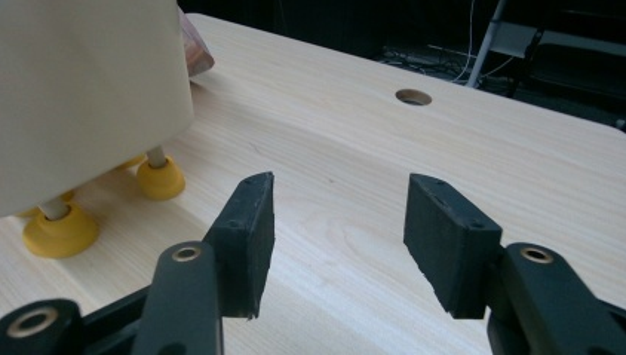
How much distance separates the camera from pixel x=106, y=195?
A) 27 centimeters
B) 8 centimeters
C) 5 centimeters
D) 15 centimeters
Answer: A
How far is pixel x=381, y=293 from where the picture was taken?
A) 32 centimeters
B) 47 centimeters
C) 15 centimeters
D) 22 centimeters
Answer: D
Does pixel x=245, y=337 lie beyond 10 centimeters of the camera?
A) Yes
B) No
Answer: A
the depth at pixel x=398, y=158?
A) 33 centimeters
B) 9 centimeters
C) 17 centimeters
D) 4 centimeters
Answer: A
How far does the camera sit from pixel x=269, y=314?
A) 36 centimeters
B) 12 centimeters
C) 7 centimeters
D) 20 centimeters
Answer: D
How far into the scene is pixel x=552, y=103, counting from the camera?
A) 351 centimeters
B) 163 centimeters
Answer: B
